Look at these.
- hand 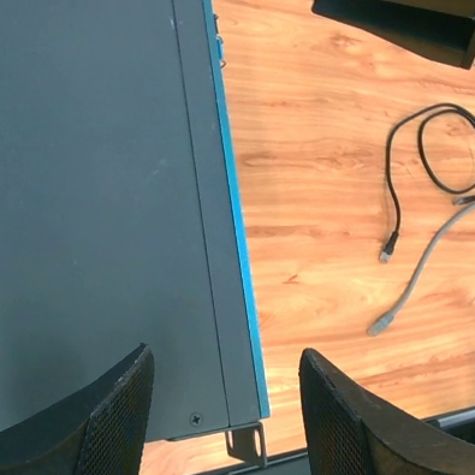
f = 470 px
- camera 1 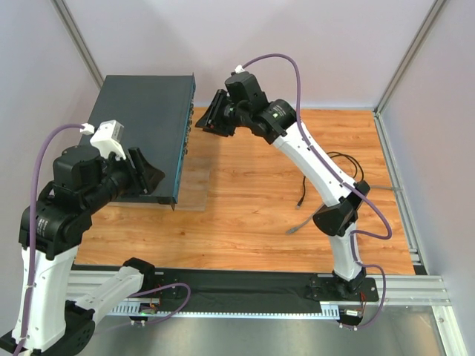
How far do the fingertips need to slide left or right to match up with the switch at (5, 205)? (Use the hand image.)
left 8.5 centimetres
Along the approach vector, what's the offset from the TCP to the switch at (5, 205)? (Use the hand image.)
~5.9 centimetres
